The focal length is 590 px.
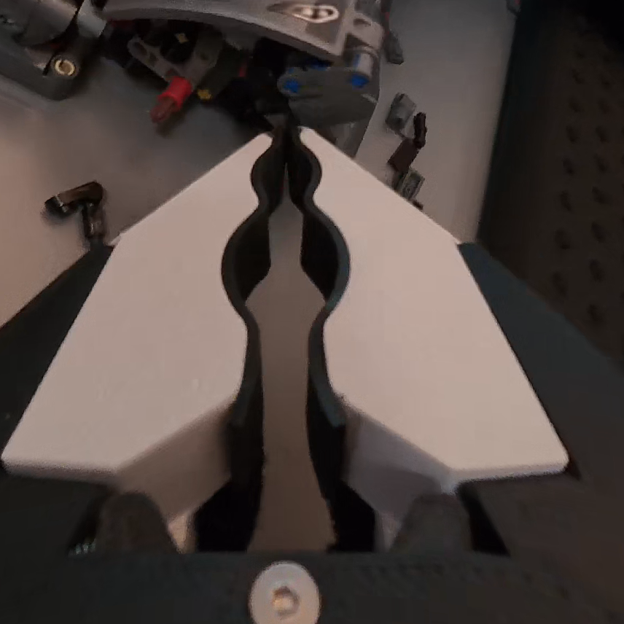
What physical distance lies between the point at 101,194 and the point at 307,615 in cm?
13.2

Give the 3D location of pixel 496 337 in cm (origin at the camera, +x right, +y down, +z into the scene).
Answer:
(2.4, 0.2, 8.2)

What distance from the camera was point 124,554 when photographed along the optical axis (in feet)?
0.198

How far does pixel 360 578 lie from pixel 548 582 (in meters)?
0.016

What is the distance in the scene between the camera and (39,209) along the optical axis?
15.2 cm

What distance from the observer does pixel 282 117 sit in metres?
0.166

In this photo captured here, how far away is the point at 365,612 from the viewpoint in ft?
0.179

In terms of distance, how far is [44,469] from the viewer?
2.64 inches

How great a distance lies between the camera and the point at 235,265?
9.5 centimetres

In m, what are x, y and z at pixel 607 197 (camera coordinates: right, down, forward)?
(0.141, -0.057, 0.281)

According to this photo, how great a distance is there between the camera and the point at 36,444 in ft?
0.226

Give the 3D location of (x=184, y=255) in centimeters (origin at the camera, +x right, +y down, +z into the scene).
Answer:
(-2.0, -1.0, 9.2)

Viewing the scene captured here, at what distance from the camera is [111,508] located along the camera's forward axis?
0.063m

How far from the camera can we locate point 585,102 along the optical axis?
0.292m
